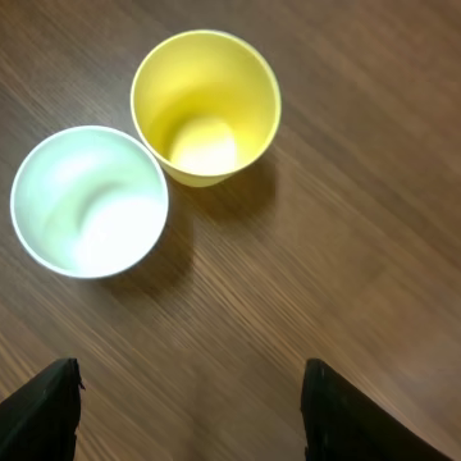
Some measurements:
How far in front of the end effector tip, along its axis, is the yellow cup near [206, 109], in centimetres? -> about 22.2 centimetres
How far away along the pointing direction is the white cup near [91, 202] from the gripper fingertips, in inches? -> about 7.7 inches
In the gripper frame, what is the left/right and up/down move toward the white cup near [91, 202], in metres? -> left: 0.071 metres / down: 0.037 metres
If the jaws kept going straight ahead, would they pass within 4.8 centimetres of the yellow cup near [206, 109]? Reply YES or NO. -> YES
